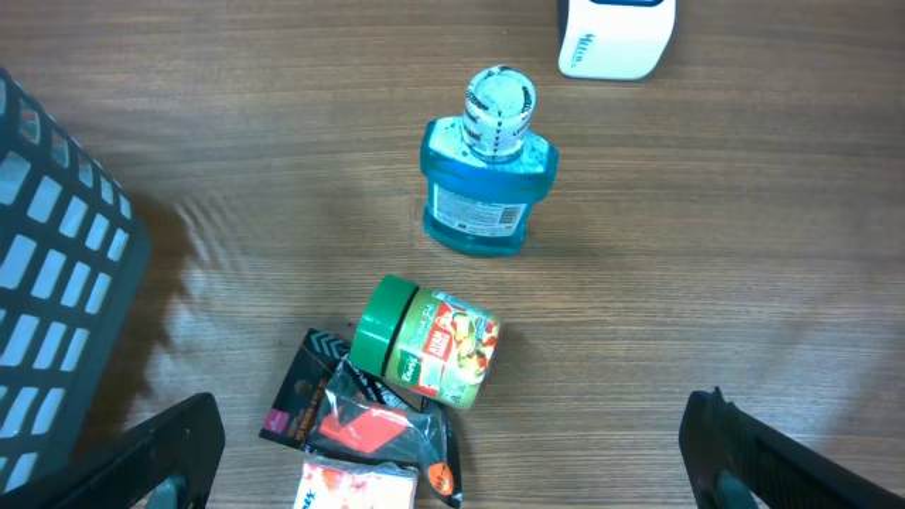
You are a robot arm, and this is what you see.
(1) jaws right of the white barcode scanner?
a) No b) Yes
Solution: a
(2) In the wrist camera's frame, what's the left/right, up/down and forward/back translation from the white barcode scanner located at (x=614, y=30) to the mouthwash bottle located at (x=488, y=161)?
a) 11.6 cm left, then 14.0 cm up, then 14.6 cm back b) 11.6 cm right, then 14.0 cm down, then 14.6 cm back c) 11.6 cm left, then 14.0 cm down, then 14.6 cm back d) 11.6 cm right, then 14.0 cm up, then 14.6 cm back
Solution: c
(3) To get to the grey slatted basket located at (x=74, y=233), what vertical direction in the photo does the white barcode scanner need to move in?
a) down b) up
Solution: a
(4) compared to the white barcode scanner, is the grey slatted basket located at (x=74, y=233) farther from or closer to the camera?
a) closer b) farther
Solution: a
(5) With the grey slatted basket located at (x=74, y=233) as the goal, is the required motion of the white barcode scanner to the left or to the right in the image?
a) right b) left
Solution: b
